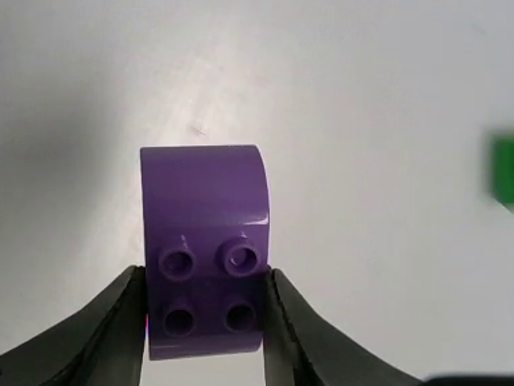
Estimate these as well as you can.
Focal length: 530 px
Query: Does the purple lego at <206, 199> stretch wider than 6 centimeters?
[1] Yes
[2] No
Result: [2]
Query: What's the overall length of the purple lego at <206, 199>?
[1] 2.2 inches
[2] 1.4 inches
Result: [1]
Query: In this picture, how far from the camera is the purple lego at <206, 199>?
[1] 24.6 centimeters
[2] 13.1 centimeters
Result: [2]
